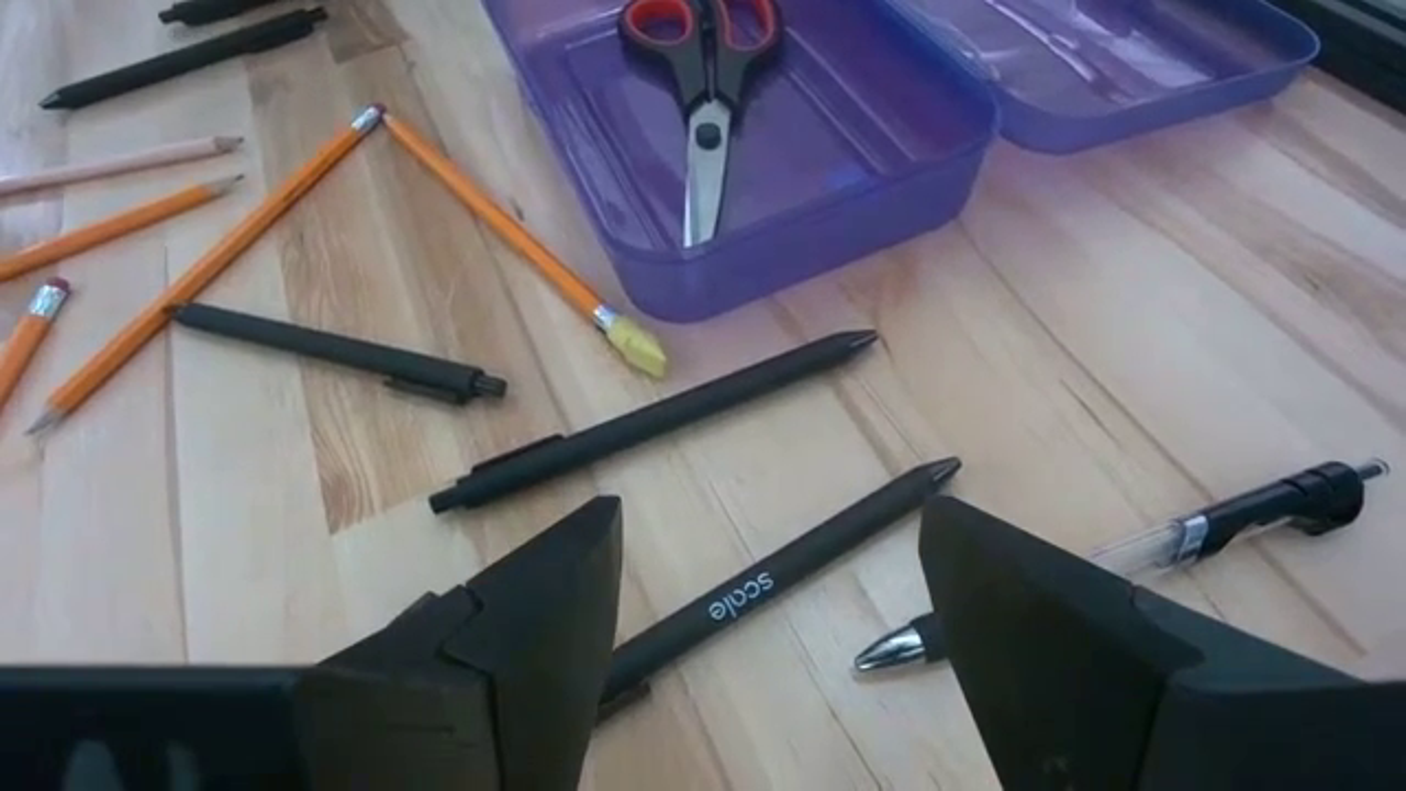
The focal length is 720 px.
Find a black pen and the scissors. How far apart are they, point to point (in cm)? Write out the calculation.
Black pen: pixel (559, 453), depth ≈ 21.2 cm
Scissors: pixel (715, 64), depth ≈ 30.4 cm
Offset across the image ≈ 16.6 cm
Depth offset = 30.4 - 21.2 = 9.2 cm
Straight-line distance = sqrt(offset across the image^2 + depth offset^2) = sqrt(16.6^2 + 9.2^2) = 19.0 cm
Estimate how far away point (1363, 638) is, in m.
0.171
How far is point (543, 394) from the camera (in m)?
0.233
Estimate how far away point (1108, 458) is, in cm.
20.2
